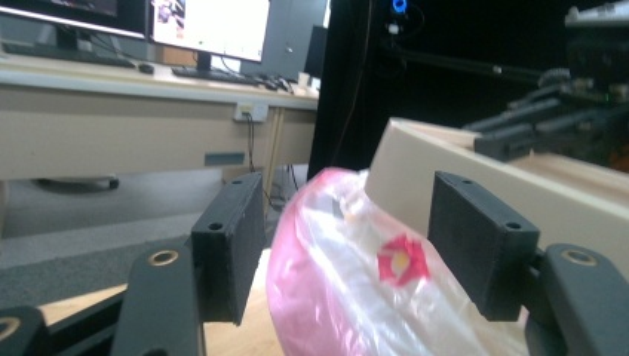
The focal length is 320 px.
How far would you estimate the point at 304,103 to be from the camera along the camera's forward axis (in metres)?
1.702

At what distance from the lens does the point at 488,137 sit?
0.219 metres

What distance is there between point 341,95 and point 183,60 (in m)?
0.926

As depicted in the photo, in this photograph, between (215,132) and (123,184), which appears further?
(123,184)

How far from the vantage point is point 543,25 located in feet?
3.294

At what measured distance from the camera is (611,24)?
0.706 ft

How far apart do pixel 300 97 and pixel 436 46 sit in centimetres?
69.4

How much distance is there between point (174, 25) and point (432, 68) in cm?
120.2

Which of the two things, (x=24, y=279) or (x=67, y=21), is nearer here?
(x=24, y=279)

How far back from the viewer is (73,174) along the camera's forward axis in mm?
1233

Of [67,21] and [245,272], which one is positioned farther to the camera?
[67,21]

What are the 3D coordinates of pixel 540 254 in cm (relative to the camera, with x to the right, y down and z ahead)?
(4.9, 1.7, 7.0)

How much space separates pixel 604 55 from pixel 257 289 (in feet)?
1.594

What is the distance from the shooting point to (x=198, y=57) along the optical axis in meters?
1.691

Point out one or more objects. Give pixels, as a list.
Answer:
- folded-over bag (349, 295)

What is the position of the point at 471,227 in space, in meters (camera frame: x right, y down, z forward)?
(0.039, 0.012, 0.080)

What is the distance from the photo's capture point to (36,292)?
1.078 m

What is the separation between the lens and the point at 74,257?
49.59 inches
